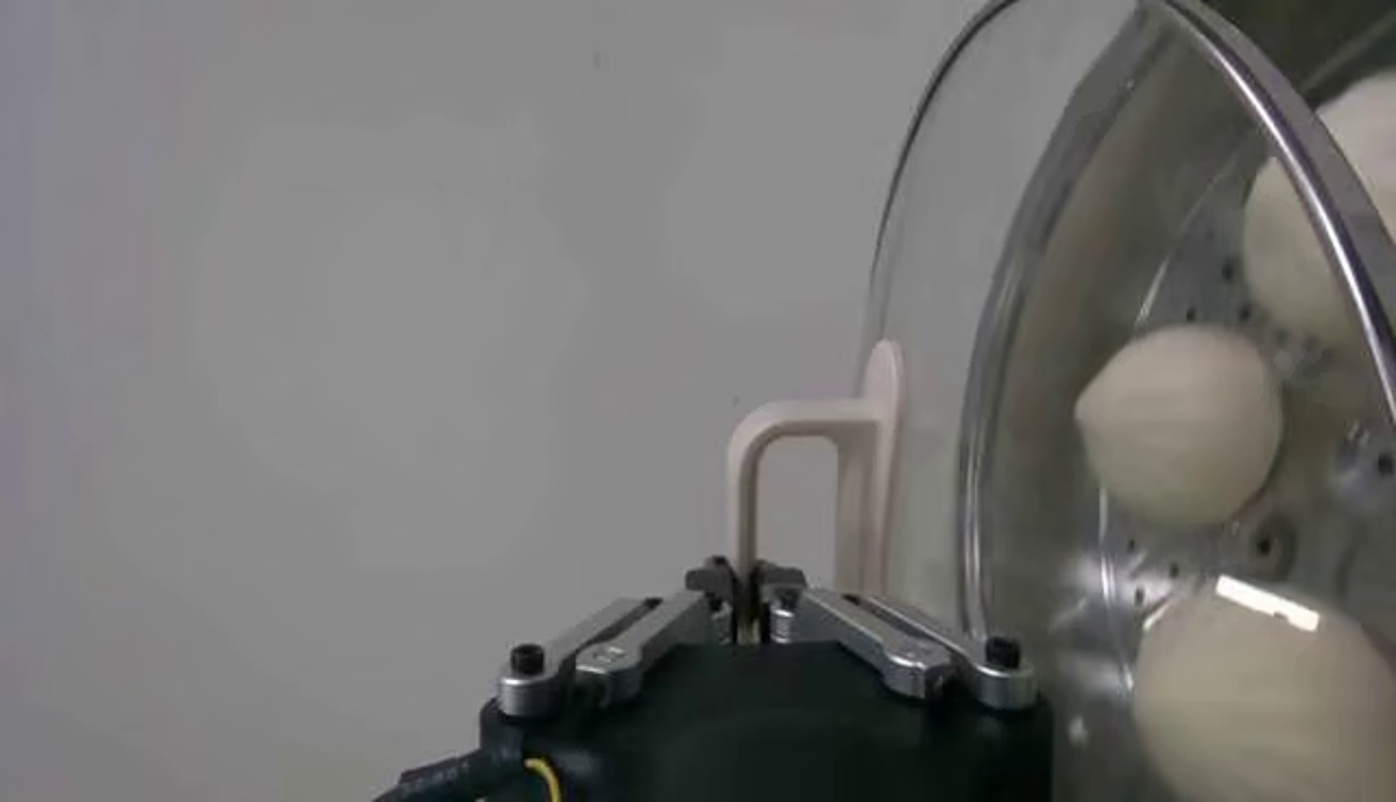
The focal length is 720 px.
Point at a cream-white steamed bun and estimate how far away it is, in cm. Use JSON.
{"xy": [1181, 419], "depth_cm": 25.4}
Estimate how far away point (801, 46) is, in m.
0.491
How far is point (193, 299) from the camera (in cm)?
52.8
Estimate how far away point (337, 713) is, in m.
0.612
